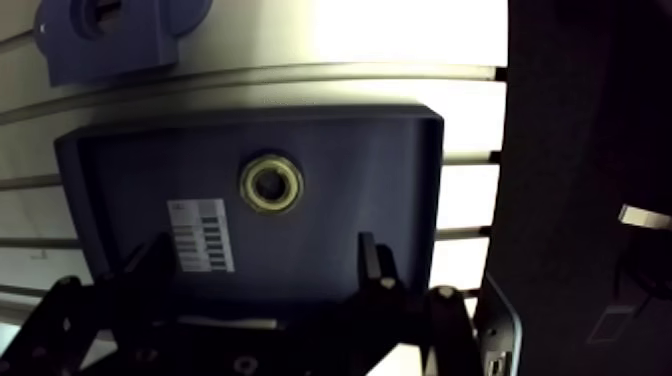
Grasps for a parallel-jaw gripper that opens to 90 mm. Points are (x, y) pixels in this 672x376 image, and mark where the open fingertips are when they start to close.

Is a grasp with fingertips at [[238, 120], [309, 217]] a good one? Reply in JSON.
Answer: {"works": false, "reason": "blocked"}

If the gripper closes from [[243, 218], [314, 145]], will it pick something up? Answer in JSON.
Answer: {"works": true}

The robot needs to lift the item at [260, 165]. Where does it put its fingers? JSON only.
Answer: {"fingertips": [[225, 163], [320, 198]]}

